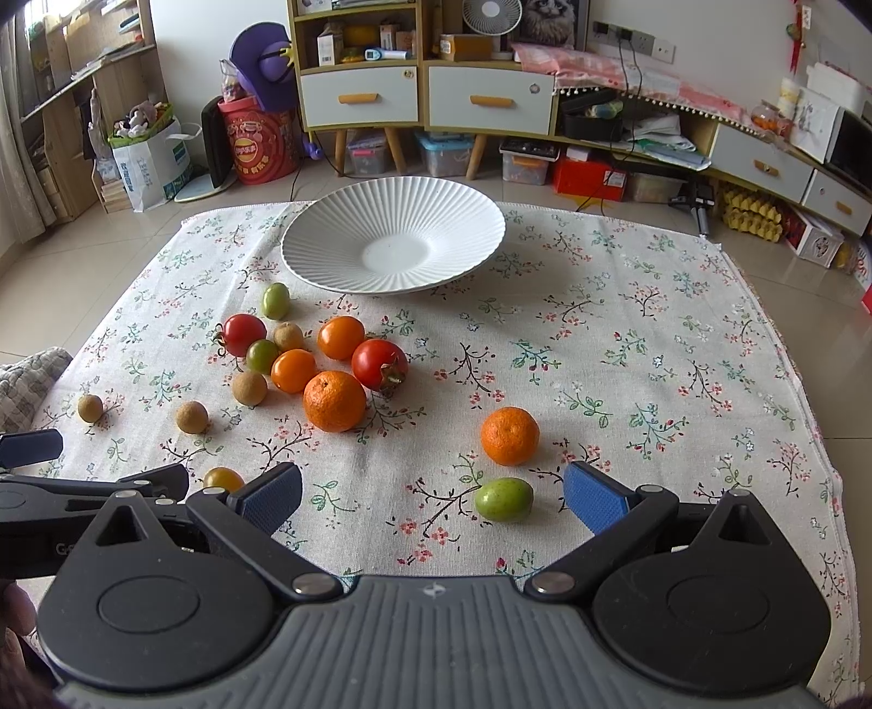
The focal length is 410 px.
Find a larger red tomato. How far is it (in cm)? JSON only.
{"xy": [243, 328], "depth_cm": 29.9}
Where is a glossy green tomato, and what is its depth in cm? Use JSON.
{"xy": [261, 353], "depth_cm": 29.2}
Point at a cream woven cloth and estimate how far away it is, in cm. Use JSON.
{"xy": [649, 367], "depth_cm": 30.1}
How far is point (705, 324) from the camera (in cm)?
33.1
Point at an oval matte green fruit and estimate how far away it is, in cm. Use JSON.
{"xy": [504, 498], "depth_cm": 22.0}
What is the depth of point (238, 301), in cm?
36.1
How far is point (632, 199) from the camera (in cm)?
115.2
